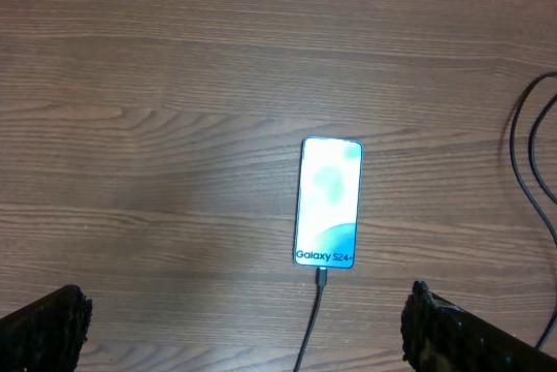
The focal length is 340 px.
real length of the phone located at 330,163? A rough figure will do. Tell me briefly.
In real life, the phone located at 330,163 is about 16 centimeters long.

